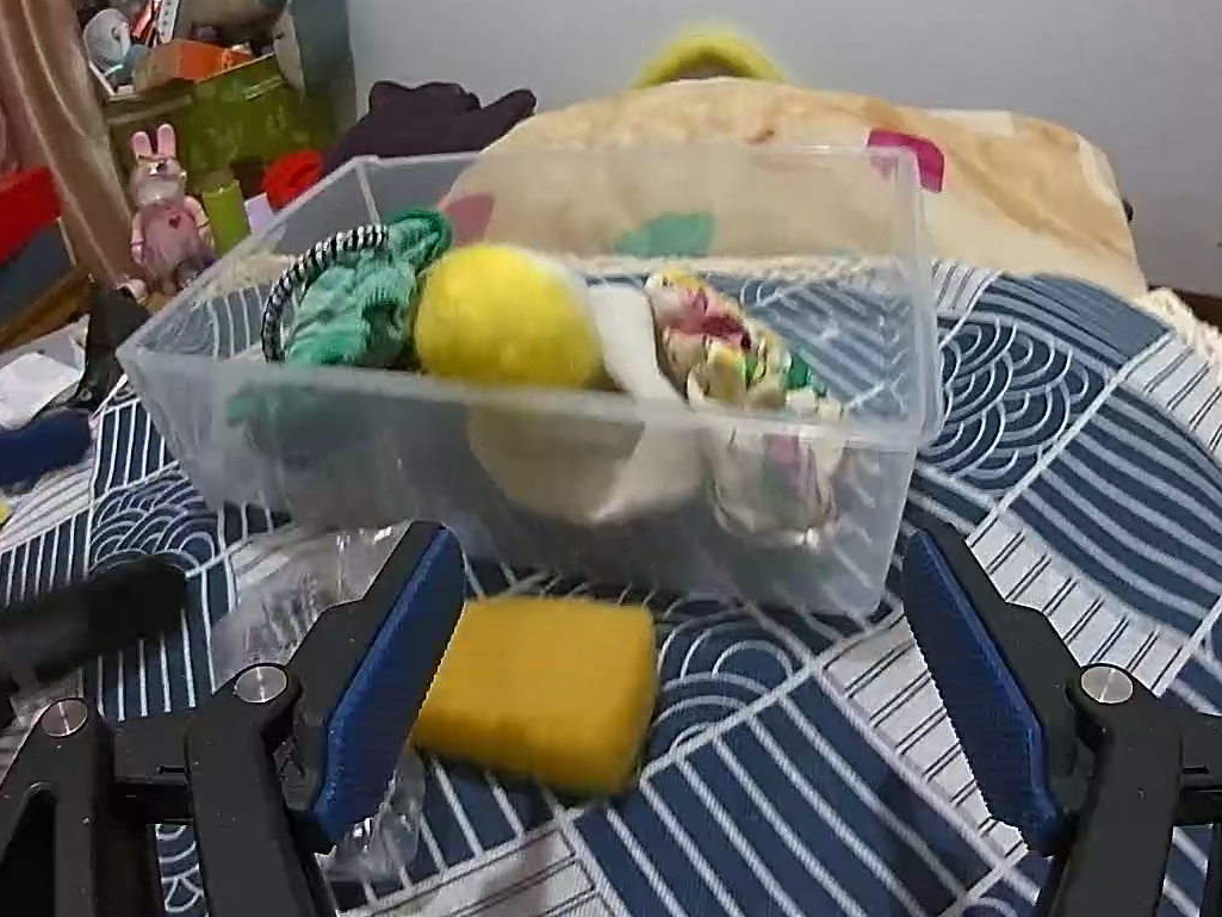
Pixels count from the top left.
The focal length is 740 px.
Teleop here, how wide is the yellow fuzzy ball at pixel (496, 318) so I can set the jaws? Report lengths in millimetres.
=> 43 millimetres
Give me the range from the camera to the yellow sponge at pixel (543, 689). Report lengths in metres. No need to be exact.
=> 0.15 metres
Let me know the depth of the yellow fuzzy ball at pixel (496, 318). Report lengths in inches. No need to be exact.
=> 6 inches
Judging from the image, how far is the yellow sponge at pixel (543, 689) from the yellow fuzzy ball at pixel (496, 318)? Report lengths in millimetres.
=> 83 millimetres
